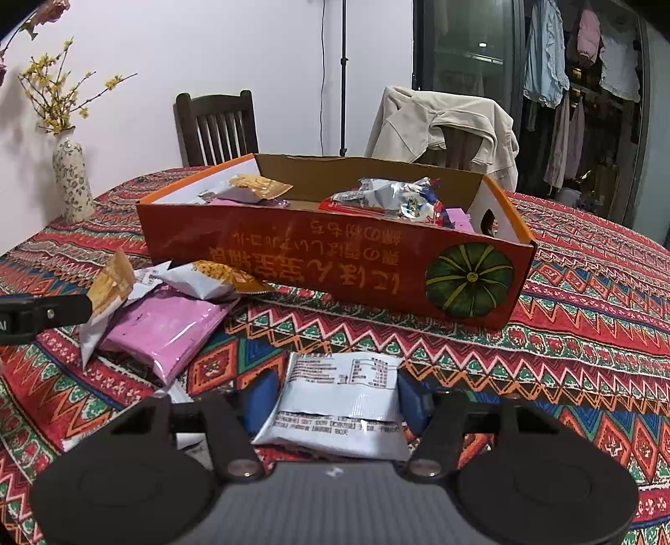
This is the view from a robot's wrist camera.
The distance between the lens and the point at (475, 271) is 18.1 centimetres.
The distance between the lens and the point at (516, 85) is 127.4 centimetres.
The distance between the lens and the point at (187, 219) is 22.3 centimetres.
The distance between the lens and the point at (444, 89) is 163.5 centimetres.
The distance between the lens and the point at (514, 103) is 134.3 centimetres.
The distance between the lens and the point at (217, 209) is 20.9 centimetres.
